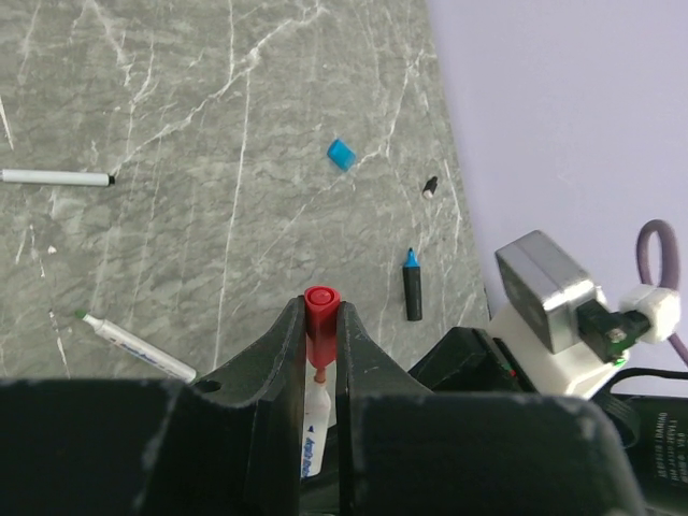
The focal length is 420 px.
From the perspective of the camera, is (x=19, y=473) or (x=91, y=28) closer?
(x=19, y=473)

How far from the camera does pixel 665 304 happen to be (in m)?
0.160

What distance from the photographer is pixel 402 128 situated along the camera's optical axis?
2.009 ft

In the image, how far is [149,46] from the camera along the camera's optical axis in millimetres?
375

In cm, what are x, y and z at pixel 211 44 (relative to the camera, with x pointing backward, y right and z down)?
(-41.7, -13.1, -21.6)

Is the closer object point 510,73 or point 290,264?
point 290,264

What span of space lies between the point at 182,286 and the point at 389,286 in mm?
273

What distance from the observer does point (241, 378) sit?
81 millimetres

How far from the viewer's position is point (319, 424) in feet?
0.569

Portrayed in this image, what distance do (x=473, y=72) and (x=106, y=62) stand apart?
57.2 cm

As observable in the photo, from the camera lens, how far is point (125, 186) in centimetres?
34.8

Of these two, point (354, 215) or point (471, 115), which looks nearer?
point (354, 215)

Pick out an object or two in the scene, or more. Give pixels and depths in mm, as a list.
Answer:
- desk (215, 108): 412 mm
- blue cap (341, 153): 505 mm
- green-tipped pen (134, 346): 331 mm
- red pen cap (320, 299): 142 mm
- black blue-tipped pen (413, 292): 566 mm

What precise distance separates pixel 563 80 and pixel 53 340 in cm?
69.9

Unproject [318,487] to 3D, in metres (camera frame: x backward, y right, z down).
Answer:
(-0.193, -0.011, 0.105)

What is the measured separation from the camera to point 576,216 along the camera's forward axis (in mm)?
636

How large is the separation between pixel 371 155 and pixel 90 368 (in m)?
0.401

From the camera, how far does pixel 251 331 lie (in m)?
0.411
